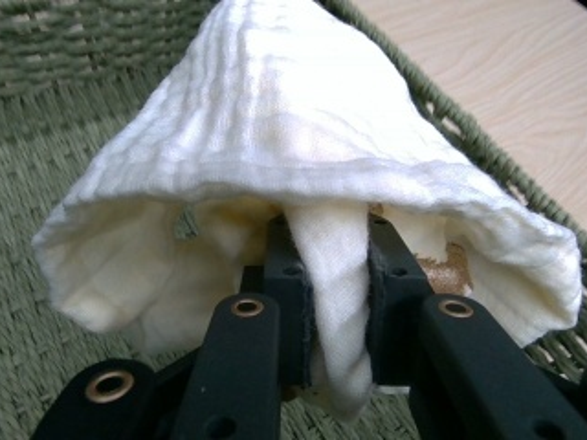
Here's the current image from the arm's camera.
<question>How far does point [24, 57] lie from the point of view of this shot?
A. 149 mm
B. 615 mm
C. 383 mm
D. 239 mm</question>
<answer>D</answer>
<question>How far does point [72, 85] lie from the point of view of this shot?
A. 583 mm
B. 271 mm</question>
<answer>B</answer>
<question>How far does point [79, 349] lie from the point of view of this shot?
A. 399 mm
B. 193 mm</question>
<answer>B</answer>
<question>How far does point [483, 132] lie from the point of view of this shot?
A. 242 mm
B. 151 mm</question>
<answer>B</answer>
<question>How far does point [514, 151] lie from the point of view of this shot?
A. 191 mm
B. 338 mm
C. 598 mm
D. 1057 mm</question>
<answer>B</answer>
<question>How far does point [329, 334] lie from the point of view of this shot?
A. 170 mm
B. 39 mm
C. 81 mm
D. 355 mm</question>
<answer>C</answer>
